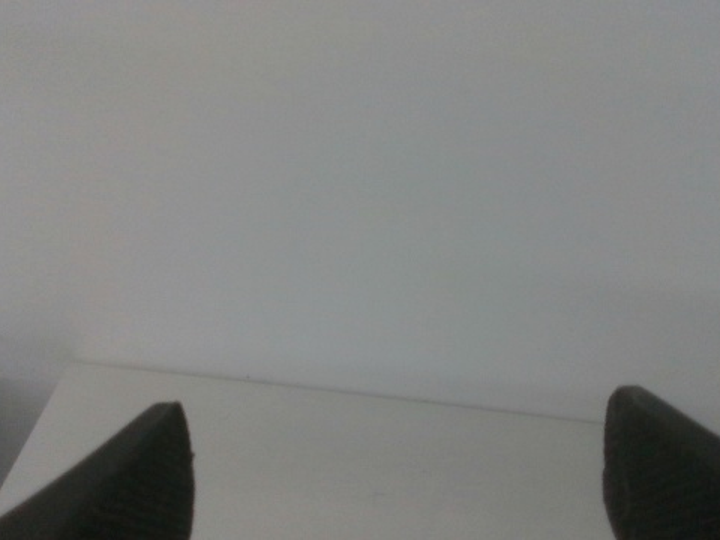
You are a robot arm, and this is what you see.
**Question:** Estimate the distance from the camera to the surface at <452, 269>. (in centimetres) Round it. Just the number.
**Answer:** 61

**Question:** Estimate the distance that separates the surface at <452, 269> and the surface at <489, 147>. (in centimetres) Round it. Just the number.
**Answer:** 12

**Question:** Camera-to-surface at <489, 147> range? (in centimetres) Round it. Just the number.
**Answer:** 55

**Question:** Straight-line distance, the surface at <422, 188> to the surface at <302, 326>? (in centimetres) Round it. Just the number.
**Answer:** 18

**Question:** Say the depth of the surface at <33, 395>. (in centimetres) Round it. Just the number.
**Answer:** 69

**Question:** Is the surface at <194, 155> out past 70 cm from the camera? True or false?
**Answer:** false

